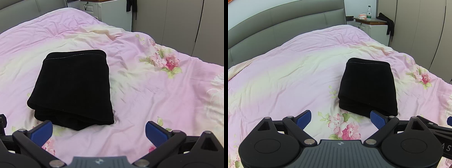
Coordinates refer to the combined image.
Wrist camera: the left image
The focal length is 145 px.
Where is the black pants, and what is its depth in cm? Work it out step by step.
Position in the image: (74, 90)
Edge pixels: (30, 95), (109, 87)
Span in the image = sqrt((109 - 30)**2 + (95 - 87)**2) = 79 px
Actual span ~ 25.0 cm
Distance = focal length * actual span / span in the image = 145 * 25.0 / 79 = 45.9 cm
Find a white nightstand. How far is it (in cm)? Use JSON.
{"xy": [111, 9], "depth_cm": 142.1}
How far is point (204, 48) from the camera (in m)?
1.179
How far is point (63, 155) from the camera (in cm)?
33.3
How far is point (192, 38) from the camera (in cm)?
125.1
